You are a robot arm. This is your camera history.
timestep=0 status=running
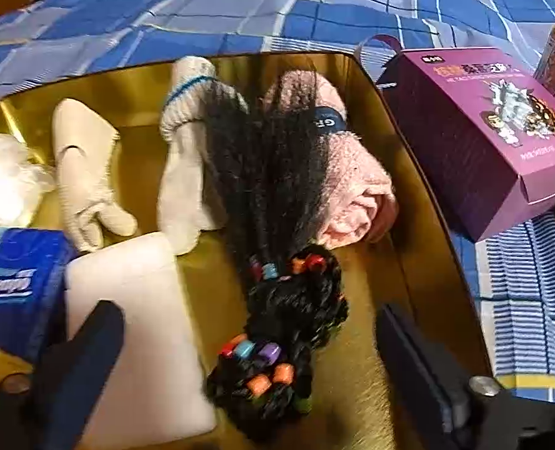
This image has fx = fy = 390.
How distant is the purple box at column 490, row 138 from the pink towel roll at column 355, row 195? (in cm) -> 8.2 centimetres
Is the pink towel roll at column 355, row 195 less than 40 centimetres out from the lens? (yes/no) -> yes
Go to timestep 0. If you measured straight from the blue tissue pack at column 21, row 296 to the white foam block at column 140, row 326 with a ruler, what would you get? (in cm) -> 6.5 centimetres
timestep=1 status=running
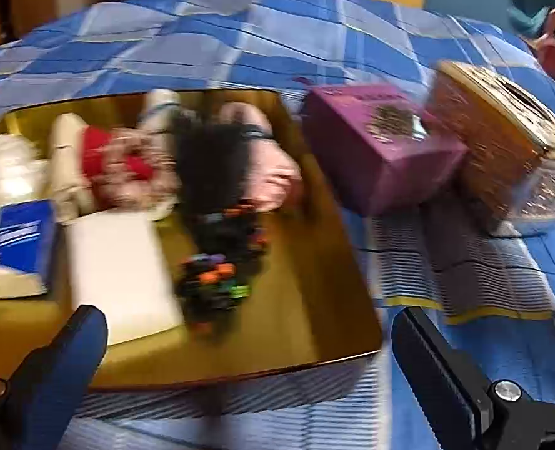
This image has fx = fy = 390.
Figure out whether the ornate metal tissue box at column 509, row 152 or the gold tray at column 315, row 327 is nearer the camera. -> the gold tray
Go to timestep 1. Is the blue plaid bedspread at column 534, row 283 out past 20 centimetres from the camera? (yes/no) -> yes
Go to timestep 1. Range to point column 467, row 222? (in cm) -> 32.0 centimetres
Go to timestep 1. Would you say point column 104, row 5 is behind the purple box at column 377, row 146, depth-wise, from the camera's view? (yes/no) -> yes
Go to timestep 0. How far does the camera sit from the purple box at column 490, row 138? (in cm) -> 17.5 centimetres
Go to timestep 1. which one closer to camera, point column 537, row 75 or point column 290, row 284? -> point column 290, row 284
